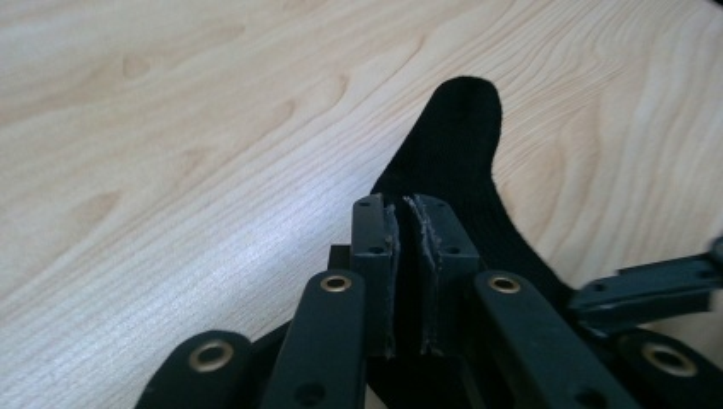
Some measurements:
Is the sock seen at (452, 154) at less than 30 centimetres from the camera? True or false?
true
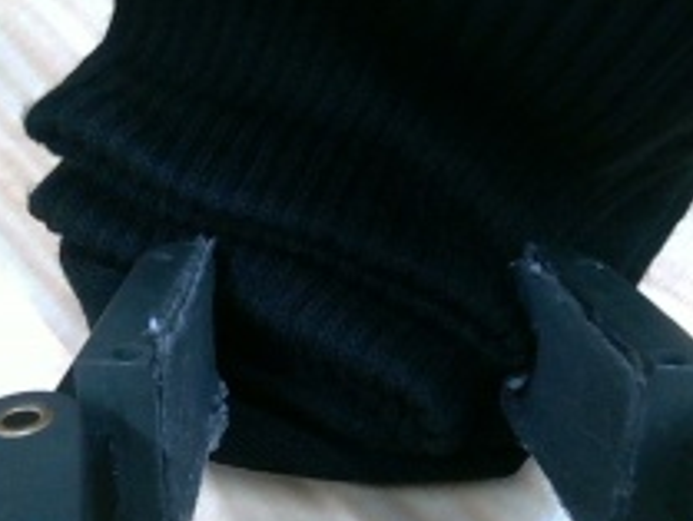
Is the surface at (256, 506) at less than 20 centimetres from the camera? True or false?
true
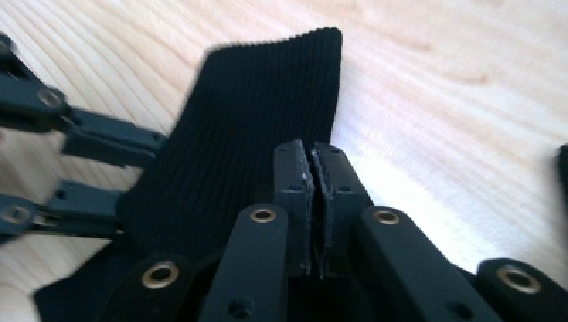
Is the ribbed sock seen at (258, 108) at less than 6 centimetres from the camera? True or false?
false
